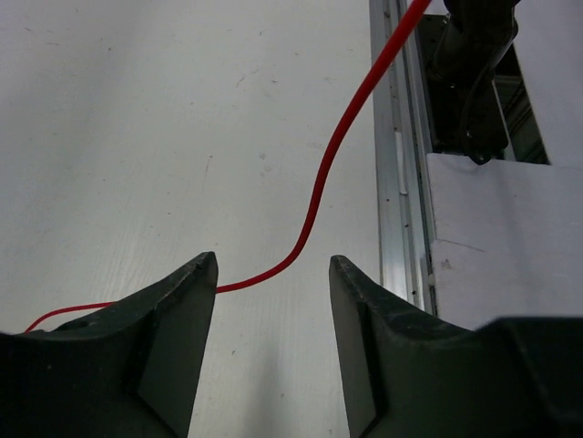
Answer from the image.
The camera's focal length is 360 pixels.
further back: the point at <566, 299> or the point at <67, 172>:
point at <67, 172>
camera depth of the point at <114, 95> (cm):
37.3
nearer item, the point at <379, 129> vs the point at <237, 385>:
point at <237, 385>
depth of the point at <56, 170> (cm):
32.9
